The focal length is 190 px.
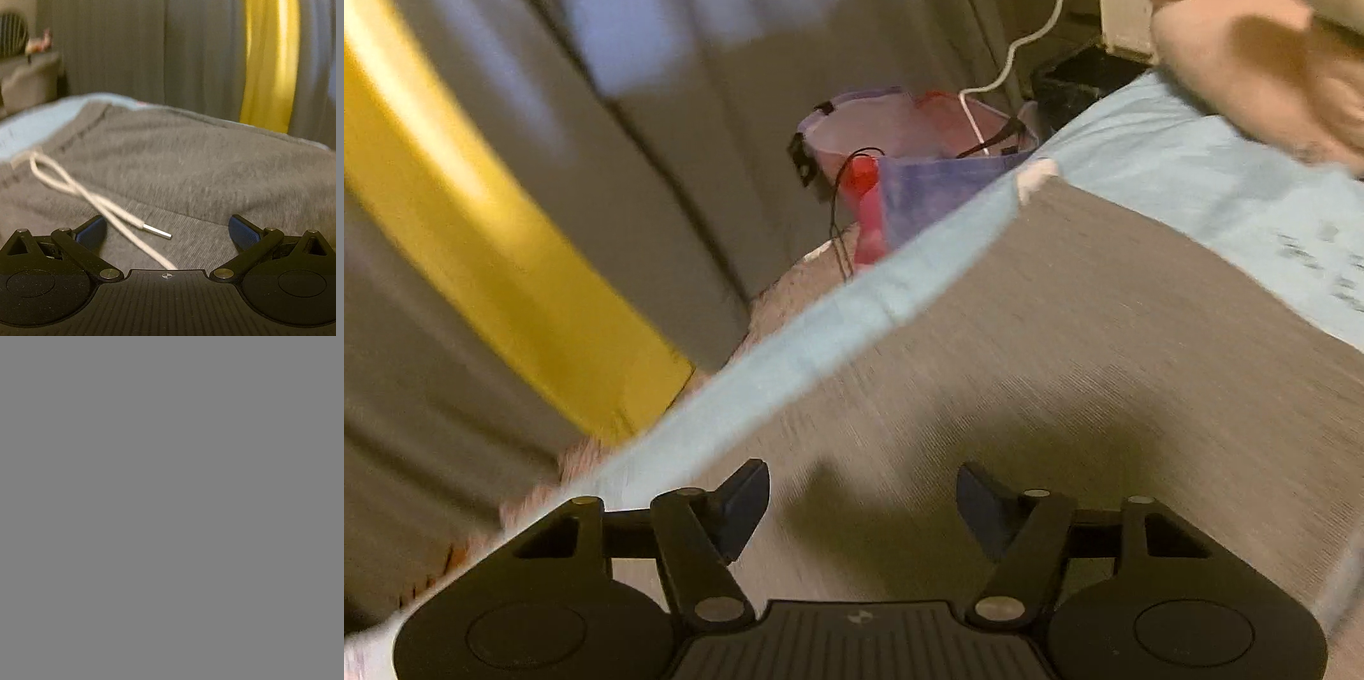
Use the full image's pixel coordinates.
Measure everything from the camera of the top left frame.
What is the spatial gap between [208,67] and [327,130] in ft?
2.609

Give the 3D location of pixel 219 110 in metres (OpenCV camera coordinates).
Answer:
(0.294, -0.329, 1.060)

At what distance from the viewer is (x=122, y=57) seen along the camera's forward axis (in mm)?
1054

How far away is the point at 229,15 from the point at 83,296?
1174 mm

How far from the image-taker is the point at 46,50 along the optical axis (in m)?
1.177

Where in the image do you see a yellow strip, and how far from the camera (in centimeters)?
(269, 64), 84.2 centimeters

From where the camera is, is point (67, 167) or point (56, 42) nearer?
point (67, 167)

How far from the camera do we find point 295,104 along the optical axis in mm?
857

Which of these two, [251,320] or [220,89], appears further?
[220,89]

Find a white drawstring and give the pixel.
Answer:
[83,191]

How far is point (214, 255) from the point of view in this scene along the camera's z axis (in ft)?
0.385

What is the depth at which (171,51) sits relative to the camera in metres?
0.961

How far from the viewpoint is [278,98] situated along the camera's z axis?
896 mm

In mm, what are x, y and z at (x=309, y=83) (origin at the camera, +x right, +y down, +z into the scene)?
(759, -462, 764)

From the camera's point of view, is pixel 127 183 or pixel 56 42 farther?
pixel 56 42

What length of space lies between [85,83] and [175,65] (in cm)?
70.3

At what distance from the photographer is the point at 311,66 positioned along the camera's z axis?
0.711 meters

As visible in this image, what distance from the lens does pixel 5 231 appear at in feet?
0.364

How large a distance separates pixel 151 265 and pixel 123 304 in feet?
0.225
